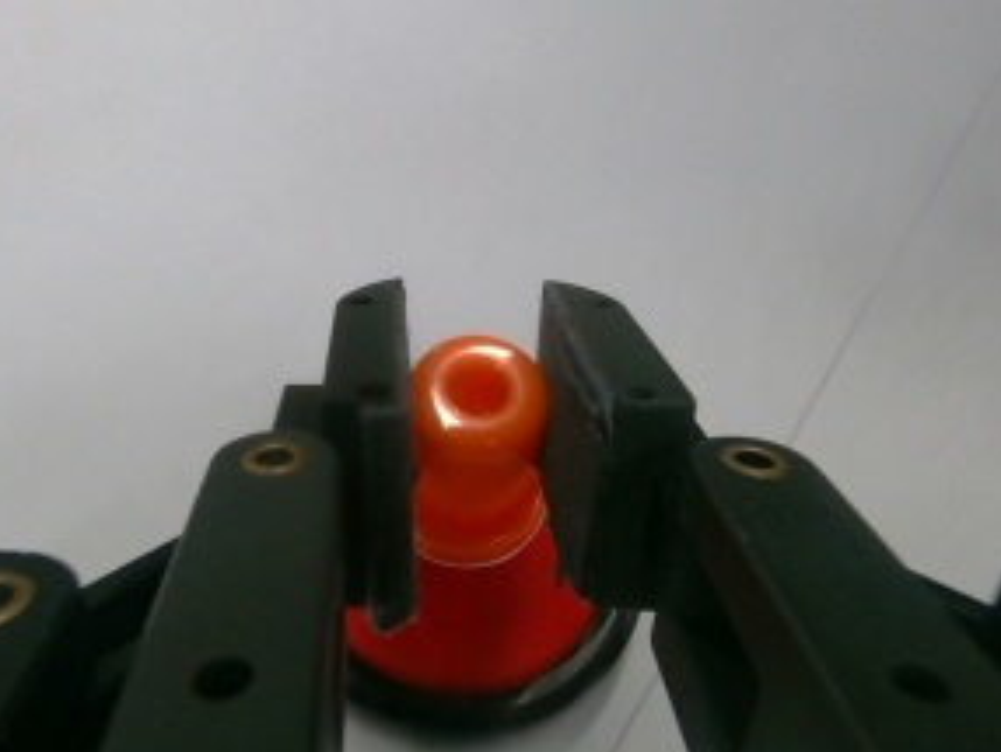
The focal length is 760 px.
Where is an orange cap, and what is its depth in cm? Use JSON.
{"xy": [477, 379], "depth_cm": 10.0}
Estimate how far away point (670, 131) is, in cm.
24.2
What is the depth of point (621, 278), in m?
0.199
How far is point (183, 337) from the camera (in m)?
0.175
